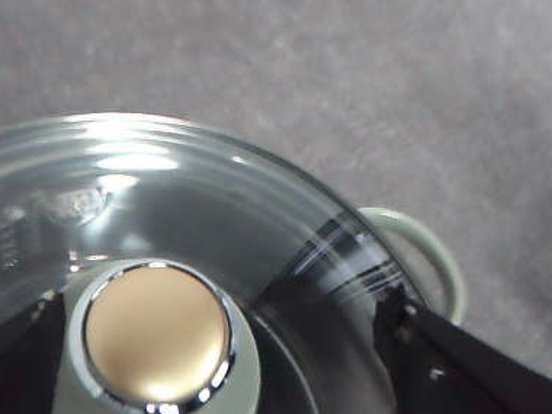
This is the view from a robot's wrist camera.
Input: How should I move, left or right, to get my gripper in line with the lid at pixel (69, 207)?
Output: left
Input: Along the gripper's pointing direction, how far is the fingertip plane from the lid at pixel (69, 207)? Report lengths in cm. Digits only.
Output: 14.1
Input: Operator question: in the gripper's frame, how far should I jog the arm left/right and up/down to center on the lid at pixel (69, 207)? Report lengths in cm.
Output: 6.5 left and 3.6 down
